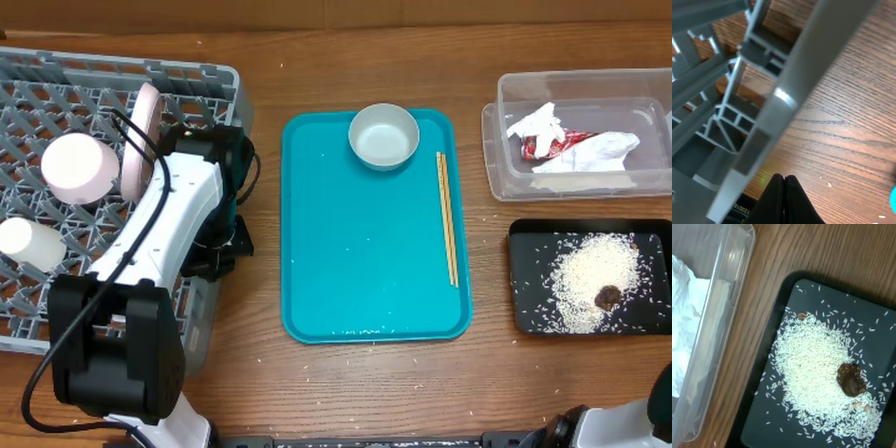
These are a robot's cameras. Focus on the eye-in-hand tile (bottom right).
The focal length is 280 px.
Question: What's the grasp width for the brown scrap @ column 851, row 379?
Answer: 1.2 in

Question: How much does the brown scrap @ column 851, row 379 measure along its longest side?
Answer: 1.8 in

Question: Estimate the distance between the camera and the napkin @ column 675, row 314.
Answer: 13.9 in

